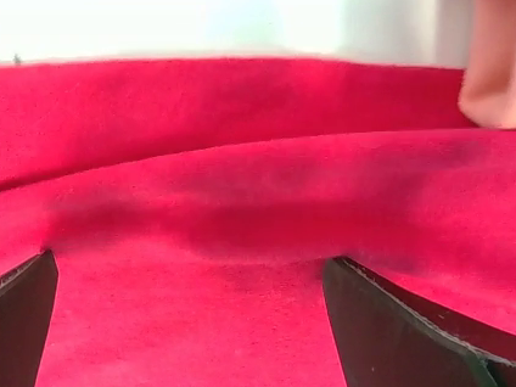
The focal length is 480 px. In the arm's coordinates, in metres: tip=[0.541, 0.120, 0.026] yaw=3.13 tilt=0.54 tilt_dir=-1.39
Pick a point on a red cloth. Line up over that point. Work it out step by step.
Red cloth: at (191, 190)
Going straight down, the gripper lands at: (188, 262)
Gap right in the image ≈ 0.002 m
Gap up in the image ≈ 0.024 m
Image right, in the arm's axes = (cos(yaw), sin(yaw)) = (cos(3.13), sin(3.13)) = (-1.000, 0.012)
Image up, in the arm's axes = (-sin(yaw), cos(yaw)) = (-0.012, -1.000)
Move = gap right × image right + gap up × image up = 0.002 × (-1.000, 0.012) + 0.024 × (-0.012, -1.000) = (-0.002, -0.024) m
Target = tip + move = (0.541, 0.120) + (-0.002, -0.024) = (0.539, 0.096) m
Distance to move = √((-0.002)² + (-0.024)²) = 0.024 m
Already lined up (within 0.02 m)? 0.024 ≥ 0.02, so no
